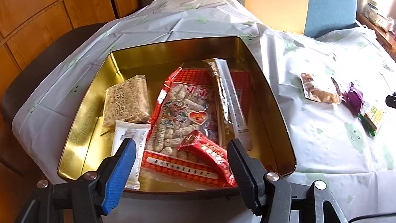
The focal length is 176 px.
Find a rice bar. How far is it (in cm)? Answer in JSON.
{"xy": [126, 102], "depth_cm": 26.4}
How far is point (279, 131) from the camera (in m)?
0.180
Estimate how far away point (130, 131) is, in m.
0.225
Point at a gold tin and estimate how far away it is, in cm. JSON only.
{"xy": [88, 124], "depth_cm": 25.4}
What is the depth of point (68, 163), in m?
0.185
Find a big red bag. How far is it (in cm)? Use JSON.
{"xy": [182, 112], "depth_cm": 24.7}
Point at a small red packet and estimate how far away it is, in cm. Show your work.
Location: (208, 153)
Endpoints: (207, 164), (220, 146)
Span in the image = √((220 − 207)² + (164 − 146)²) = 22 px
Actual span ≈ 2.5 cm
Distance = focal length × actual span / span in the image = 176 × 2.5 / 22 = 20.0 cm
